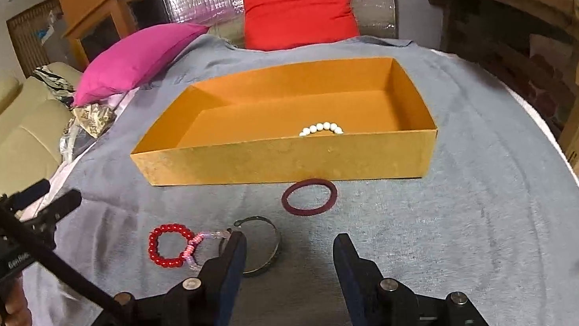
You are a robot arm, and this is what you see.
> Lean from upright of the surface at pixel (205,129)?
about 89°
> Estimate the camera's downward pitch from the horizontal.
about 42°
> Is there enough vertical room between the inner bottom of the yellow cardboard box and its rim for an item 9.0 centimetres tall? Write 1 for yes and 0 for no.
0
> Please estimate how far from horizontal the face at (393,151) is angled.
about 90°
